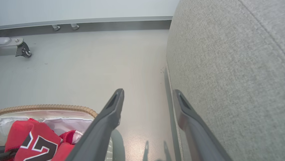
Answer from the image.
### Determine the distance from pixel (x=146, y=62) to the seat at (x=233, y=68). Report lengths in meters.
0.382

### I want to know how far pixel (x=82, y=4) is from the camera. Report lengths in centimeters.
48.2

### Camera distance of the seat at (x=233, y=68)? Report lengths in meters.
0.114

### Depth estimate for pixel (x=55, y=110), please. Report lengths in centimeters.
25.1

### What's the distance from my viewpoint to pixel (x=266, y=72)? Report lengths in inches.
3.6

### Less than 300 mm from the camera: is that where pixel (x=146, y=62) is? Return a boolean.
false

